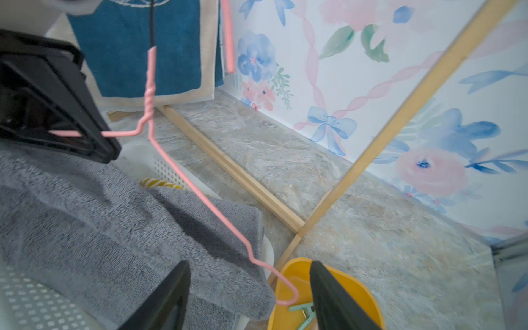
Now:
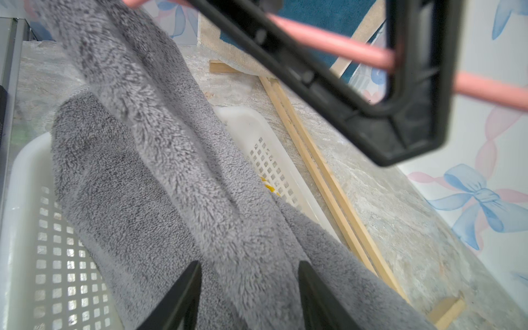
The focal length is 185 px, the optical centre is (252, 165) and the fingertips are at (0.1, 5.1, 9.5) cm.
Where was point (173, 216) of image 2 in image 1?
[93, 230]
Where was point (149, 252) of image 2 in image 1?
[81, 253]
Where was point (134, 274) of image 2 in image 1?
[75, 269]
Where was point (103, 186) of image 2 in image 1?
[37, 237]
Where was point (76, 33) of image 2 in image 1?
out of view
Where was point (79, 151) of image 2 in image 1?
[10, 225]
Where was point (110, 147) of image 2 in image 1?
[33, 212]
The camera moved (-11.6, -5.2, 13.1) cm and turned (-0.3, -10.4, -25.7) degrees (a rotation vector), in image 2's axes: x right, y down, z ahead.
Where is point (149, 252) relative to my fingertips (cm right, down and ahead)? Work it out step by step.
Same point in image 1: (81, 253)
Lens distortion: small
Without the rotation = (81, 253) rotated by (0.3, 10.4, 25.7) degrees = (117, 175)
Disparity in y = 175 - 252 = -77 px
Pixels from centre = 175 - 165 = 10 px
Depth = (focal length * move down - pixels from centre * move ahead) / disparity = (185 * (-5.2) - 10 * 13.1) / (-77) = (-962 - 131) / (-77) = -1093 / (-77) = 14.2 cm
Right of the camera: about -7.9 cm
Down from the camera: about 6.3 cm
From the fingertips = (right, down, depth) - fingertips = (-7.9, 6.3, 14.2) - (0.1, 5.1, 9.5) = (-8.0, 1.2, 4.7) cm
Between the fingers? no
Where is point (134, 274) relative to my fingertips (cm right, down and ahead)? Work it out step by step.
Same point in image 1: (75, 269)
Lens distortion: small
Without the rotation = (75, 269) rotated by (0.3, 10.4, 25.7) degrees = (108, 185)
Disparity in y = 185 - 274 = -89 px
Pixels from centre = 185 - 165 = 20 px
Depth = (focal length * move down - pixels from centre * move ahead) / disparity = (185 * (-5.2) - 20 * 13.1) / (-89) = (-962 - 262) / (-89) = -1224 / (-89) = 13.8 cm
Right of the camera: about -8.8 cm
Down from the camera: about 7.6 cm
From the fingertips = (right, down, depth) - fingertips = (-8.8, 7.6, 13.8) - (0.1, 5.1, 9.5) = (-8.9, 2.5, 4.3) cm
Between the fingers? no
